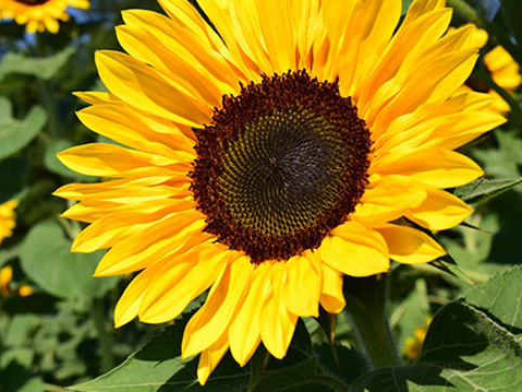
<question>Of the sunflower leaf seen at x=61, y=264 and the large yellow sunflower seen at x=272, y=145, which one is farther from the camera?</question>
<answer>sunflower leaf</answer>
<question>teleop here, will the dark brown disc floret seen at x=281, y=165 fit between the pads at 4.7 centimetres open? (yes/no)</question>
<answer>No</answer>
